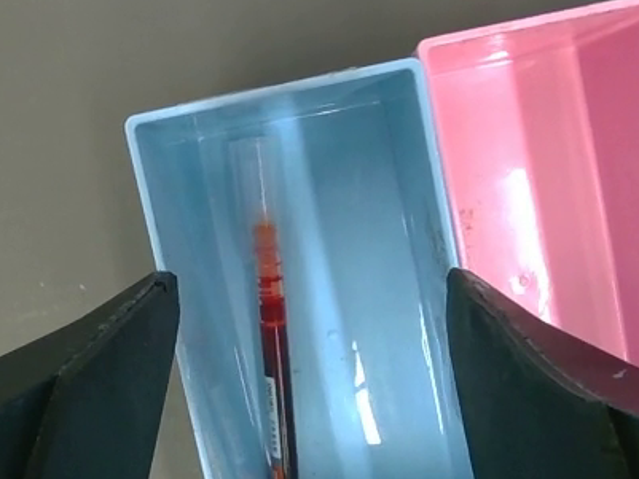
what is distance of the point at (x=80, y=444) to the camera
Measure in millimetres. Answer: 90
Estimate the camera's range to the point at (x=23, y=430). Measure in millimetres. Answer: 73
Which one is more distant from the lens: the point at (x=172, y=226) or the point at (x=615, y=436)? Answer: point at (x=172, y=226)
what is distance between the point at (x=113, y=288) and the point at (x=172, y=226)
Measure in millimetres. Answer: 70
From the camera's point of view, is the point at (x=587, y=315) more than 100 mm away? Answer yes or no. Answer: yes
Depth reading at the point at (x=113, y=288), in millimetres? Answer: 226
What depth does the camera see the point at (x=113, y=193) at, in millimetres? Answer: 222
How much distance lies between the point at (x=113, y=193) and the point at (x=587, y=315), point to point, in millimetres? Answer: 178
